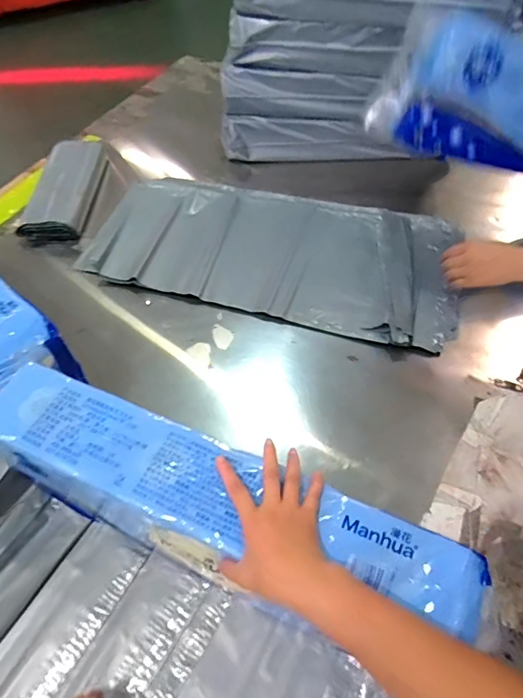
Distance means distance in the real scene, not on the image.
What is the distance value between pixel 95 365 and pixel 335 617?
23.19 inches

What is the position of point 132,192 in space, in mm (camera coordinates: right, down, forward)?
(-317, -385, 1132)

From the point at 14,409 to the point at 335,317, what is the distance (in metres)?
0.590

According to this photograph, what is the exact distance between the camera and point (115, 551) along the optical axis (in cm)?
65.9

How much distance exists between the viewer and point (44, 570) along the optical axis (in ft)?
2.119

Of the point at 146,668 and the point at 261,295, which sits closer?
the point at 146,668

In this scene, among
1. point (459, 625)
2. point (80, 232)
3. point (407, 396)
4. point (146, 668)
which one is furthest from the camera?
point (80, 232)

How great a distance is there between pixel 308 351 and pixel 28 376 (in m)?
0.486

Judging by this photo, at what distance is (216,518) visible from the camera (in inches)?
19.35

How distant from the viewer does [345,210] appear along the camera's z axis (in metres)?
1.104

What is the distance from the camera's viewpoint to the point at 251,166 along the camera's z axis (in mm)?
1267

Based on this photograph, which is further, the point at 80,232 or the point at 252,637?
the point at 80,232

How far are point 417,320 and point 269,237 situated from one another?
0.380 meters

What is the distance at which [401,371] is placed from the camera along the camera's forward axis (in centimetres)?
85.2

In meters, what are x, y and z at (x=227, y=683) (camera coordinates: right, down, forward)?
(-0.043, 0.421, 0.578)

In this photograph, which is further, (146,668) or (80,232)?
(80,232)

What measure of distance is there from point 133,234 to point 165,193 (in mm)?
146

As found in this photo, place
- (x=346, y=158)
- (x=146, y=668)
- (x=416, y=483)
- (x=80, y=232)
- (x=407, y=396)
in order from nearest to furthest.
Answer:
1. (x=146, y=668)
2. (x=416, y=483)
3. (x=407, y=396)
4. (x=80, y=232)
5. (x=346, y=158)

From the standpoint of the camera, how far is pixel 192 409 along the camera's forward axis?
798mm

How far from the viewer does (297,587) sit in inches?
16.36

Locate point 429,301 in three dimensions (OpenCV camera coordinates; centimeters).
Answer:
(33.9, -9.6, 92.9)

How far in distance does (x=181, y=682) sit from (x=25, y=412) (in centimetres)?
39.1

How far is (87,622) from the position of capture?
2.002ft
